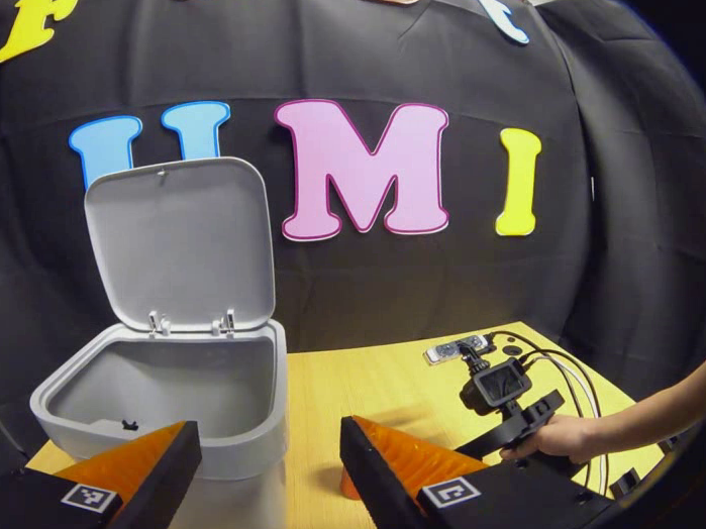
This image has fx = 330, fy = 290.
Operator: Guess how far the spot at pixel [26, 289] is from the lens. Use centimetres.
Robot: 47.4 centimetres
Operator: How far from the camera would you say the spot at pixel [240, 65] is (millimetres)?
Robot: 472 millimetres
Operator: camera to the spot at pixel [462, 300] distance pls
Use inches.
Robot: 31.4 inches
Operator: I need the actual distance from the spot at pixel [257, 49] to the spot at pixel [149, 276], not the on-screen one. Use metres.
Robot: 0.516 metres
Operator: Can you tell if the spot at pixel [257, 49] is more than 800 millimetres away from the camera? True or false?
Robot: false
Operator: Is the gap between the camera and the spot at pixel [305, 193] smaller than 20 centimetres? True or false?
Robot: false
